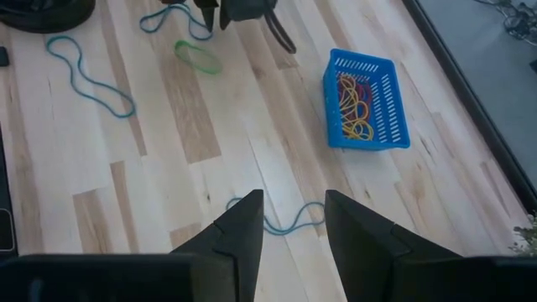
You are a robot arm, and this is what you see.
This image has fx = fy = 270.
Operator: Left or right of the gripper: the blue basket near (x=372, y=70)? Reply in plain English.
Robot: To bring the tool in line with the blue basket, nudge it right.
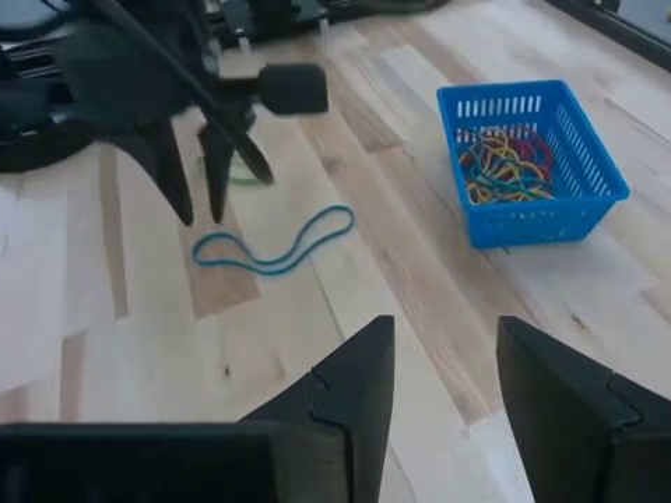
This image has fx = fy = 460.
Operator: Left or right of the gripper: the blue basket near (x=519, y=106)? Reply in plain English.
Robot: To bring the tool in line with the blue basket, nudge it right.
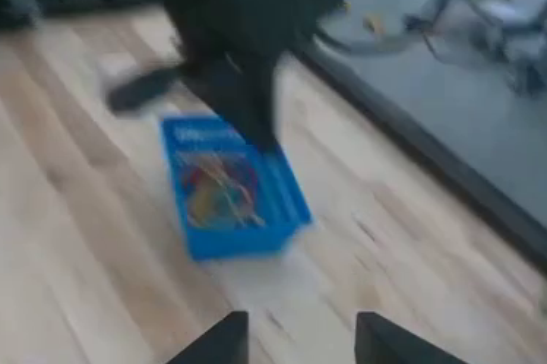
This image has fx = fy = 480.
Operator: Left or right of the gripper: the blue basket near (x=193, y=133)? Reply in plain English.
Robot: To bring the tool in line with the blue basket, nudge it left.
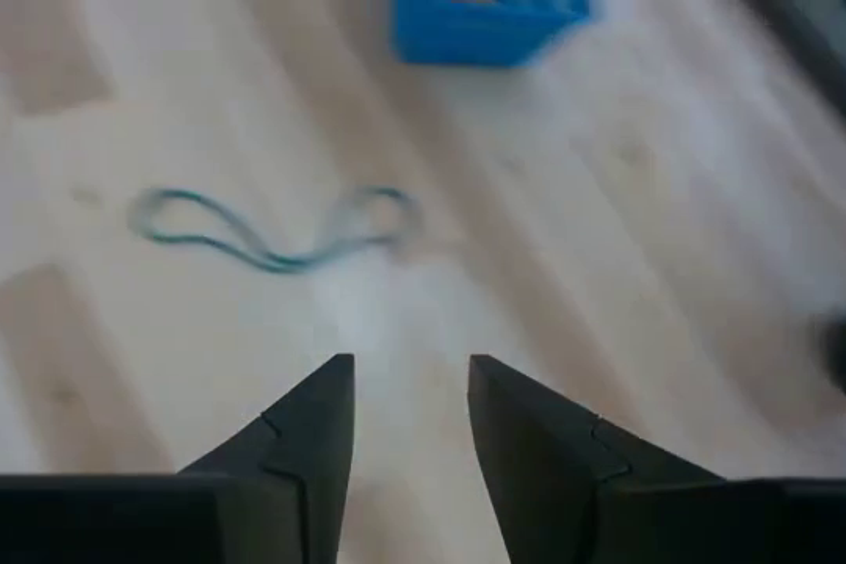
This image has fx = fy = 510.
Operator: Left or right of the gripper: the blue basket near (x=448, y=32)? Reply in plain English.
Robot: To bring the tool in line with the blue basket, nudge it right.
